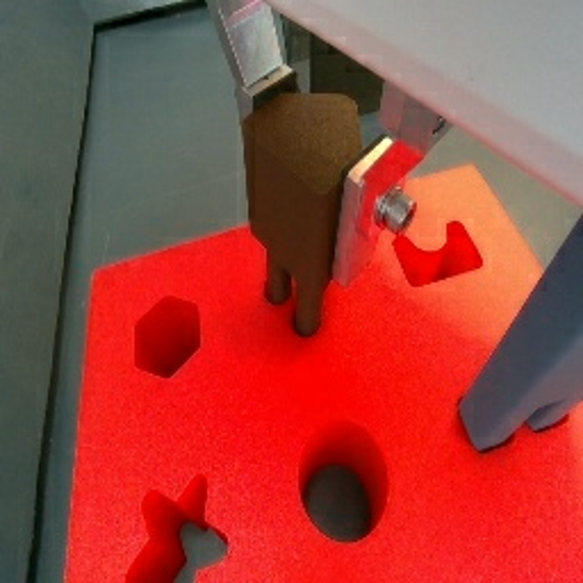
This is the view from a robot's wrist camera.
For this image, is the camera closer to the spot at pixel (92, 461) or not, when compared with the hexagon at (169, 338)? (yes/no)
Yes

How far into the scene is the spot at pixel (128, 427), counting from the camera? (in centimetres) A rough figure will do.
15 cm

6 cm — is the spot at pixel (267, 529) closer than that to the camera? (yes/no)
No

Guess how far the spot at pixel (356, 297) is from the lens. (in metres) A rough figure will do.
0.17 m

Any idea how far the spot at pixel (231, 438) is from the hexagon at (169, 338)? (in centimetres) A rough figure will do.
7 cm

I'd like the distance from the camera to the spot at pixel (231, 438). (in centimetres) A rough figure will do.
15 cm

